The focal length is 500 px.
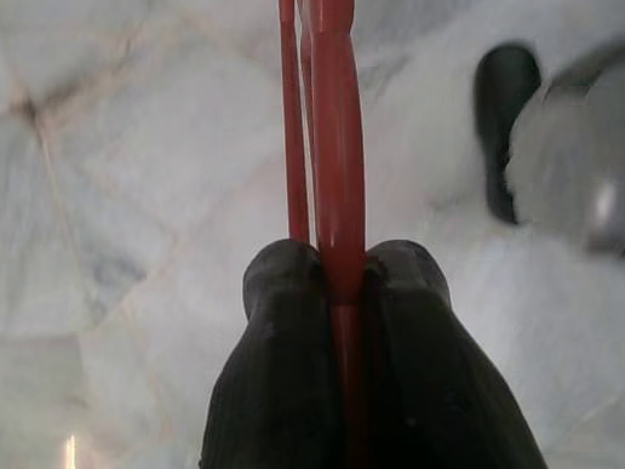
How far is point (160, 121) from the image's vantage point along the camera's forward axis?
62.0 cm

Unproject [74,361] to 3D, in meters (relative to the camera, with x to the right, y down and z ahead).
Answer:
(-0.358, 0.192, 0.722)

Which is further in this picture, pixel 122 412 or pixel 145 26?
pixel 122 412

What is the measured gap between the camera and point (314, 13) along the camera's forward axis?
0.09 meters

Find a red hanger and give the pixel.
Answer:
(322, 96)

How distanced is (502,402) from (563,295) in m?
0.59

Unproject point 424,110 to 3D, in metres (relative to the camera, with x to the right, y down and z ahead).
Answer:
(0.130, -0.143, 0.571)

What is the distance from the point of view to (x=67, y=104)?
63.6cm

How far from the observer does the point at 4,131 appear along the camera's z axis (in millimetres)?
672

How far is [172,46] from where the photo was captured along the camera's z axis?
59.2cm

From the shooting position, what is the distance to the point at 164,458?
72.8 cm

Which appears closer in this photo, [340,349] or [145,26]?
[340,349]

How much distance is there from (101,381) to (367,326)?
2.450 ft

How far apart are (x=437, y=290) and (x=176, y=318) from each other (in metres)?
0.64

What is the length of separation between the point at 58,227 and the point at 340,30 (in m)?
0.68

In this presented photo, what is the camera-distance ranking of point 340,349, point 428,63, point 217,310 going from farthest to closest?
1. point 217,310
2. point 428,63
3. point 340,349

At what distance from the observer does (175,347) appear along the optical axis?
68.1 centimetres

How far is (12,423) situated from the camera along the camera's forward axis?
78.1 cm
